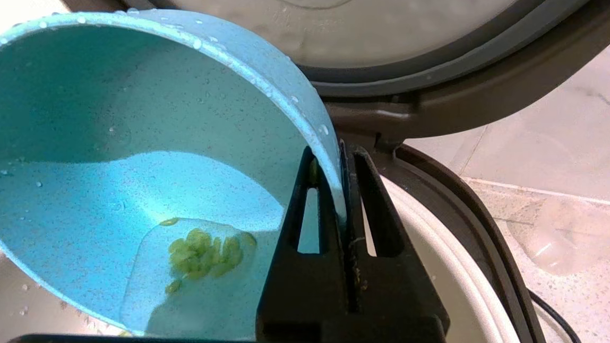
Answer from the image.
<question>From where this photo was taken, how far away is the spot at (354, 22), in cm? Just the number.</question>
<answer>17.5</answer>
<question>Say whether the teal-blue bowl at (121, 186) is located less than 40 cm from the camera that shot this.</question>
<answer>Yep</answer>
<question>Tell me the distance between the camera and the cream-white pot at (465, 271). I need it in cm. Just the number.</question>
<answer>16.6</answer>
